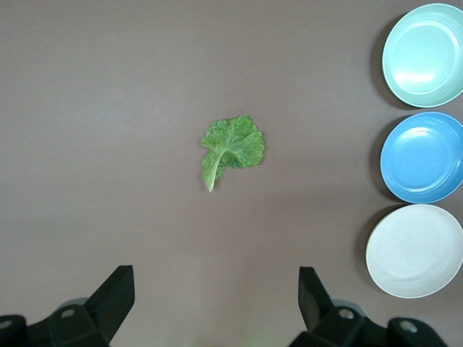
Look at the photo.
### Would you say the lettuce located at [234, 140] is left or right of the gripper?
right

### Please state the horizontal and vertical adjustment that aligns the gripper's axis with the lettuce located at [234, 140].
1.0 centimetres to the right, then 10.0 centimetres up

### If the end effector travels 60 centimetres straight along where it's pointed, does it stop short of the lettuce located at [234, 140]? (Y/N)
N

